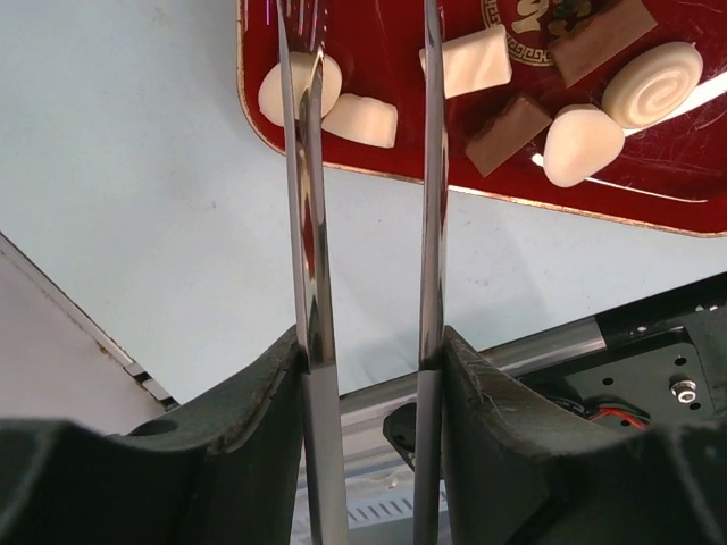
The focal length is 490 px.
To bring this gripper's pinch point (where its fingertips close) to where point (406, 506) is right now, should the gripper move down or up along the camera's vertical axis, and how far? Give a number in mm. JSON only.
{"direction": "down", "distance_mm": 175}

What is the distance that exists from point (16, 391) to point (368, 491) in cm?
26.8

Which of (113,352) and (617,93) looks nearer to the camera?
(617,93)

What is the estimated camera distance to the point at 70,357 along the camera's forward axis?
38.7 cm

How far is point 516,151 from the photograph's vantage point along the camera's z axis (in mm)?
203

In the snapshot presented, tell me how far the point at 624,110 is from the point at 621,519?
0.655ft

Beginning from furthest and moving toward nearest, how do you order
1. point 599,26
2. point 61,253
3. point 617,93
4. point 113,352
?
1. point 113,352
2. point 61,253
3. point 617,93
4. point 599,26

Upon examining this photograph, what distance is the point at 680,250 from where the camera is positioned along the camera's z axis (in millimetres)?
243

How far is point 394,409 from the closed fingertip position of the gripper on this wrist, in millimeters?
205

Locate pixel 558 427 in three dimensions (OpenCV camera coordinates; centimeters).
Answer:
(2.8, 2.2, 6.9)

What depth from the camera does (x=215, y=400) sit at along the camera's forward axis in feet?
0.290

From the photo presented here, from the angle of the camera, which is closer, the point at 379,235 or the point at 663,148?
the point at 663,148

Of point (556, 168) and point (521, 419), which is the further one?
point (556, 168)

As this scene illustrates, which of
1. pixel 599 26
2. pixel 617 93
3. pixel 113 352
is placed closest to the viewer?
pixel 599 26

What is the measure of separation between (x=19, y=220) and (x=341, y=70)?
0.713 ft

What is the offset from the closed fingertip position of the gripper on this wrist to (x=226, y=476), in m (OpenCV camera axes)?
(-0.019, 0.006, -0.092)

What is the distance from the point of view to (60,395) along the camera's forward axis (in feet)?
1.218

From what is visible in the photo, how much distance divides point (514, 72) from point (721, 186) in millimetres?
113

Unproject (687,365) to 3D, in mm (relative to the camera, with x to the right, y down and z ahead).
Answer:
(189, 54, 275)

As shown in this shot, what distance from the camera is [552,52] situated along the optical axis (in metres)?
0.184

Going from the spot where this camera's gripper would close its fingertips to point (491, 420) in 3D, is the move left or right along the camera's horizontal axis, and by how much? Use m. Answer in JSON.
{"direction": "right", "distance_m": 0.017}

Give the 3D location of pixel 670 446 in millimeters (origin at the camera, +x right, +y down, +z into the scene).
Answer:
(21, 12, 33)

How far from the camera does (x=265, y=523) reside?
0.077 meters

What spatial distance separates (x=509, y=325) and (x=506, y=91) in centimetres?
13.5

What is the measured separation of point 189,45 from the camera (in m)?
0.224

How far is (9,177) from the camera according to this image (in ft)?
0.912

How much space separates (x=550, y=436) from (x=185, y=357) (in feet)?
1.029
